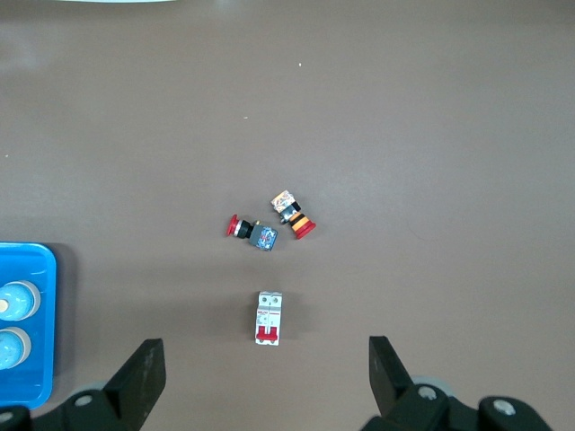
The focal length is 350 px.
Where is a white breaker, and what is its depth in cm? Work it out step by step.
Location: (268, 316)
Edges: (266, 343), (270, 292)
Apparent size = √((270 − 266)² + (343 − 292)²) = 51 px
True size ≈ 7.6 cm
Depth = focal length × true size / apparent size = 350 × 7.6 / 51 = 52.2 cm
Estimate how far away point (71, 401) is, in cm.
10.1
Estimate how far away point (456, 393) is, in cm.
57.9
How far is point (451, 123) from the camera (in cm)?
58.3
